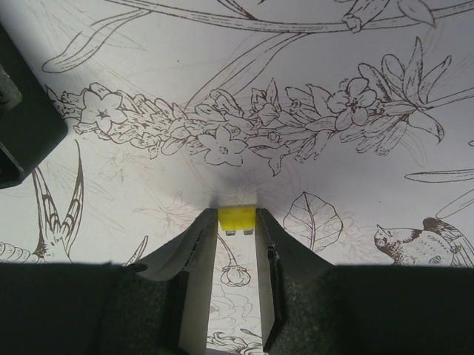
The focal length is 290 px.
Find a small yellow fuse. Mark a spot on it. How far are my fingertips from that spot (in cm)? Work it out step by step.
Where the fingertips would meet: pixel (228, 214), depth ≈ 14.9 cm
Small yellow fuse: pixel (236, 219), depth ≈ 14.8 cm
Ahead = object depth - fingertip depth = 14.8 - 14.9 = -0.1 cm
Right of the fingertips ≈ 0.4 cm
Down from the fingertips ≈ 0.2 cm
Straight-line distance = √(ahead² + right² + down²) = √((-0.1)² + 0.4² + 0.2²) = 0.5 cm
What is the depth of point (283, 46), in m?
0.105
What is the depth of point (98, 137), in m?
0.124
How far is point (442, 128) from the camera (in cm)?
12.5
